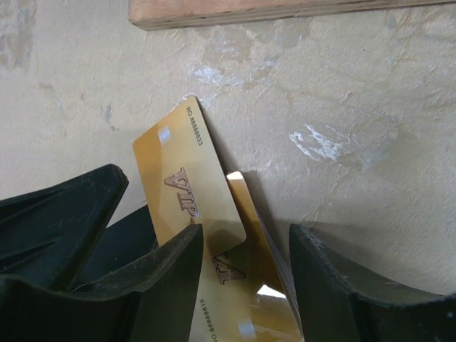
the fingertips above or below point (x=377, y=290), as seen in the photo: above
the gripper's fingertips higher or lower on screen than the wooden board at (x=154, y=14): lower
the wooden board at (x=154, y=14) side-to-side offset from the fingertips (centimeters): 5 to the left
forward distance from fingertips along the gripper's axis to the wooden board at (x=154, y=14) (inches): 4
